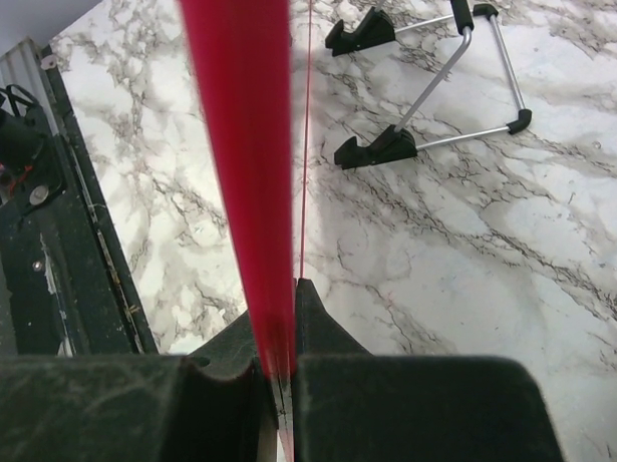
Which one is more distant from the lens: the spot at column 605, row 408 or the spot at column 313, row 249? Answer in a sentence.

In this photo, of the spot at column 605, row 408 and the spot at column 313, row 249, the more distant one is the spot at column 313, row 249.

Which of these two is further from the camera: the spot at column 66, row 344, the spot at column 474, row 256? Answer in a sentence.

Between the spot at column 66, row 344 and the spot at column 474, row 256, the one lying at greater depth is the spot at column 66, row 344.

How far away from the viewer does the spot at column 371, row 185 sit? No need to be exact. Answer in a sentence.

The camera's distance to the spot at column 371, row 185 comes out to 362 millimeters.

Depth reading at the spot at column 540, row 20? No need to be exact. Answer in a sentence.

Relative to the camera, the spot at column 540, row 20 sits at a depth of 373 millimeters.

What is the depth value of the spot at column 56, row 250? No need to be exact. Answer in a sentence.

Seen from the camera, the spot at column 56, row 250 lies at a depth of 457 millimeters.

